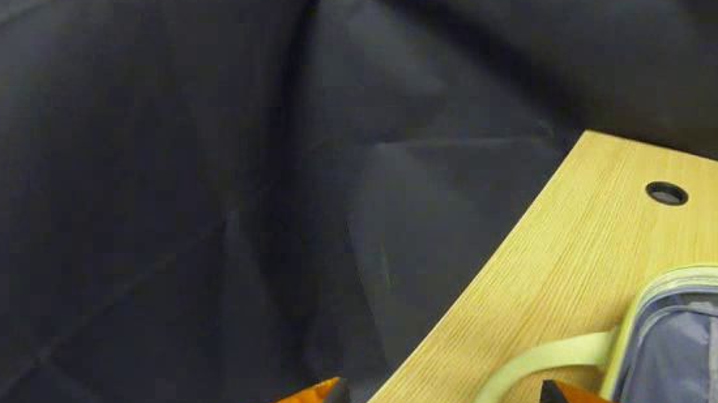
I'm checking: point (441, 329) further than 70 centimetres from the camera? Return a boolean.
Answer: False
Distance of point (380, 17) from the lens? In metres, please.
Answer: 0.55 metres.
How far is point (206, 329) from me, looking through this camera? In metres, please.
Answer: 0.55 metres.
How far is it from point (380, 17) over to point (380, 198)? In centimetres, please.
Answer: 33 centimetres.
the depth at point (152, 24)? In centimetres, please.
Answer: 38 centimetres.
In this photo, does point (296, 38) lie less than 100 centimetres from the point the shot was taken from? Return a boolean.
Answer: True
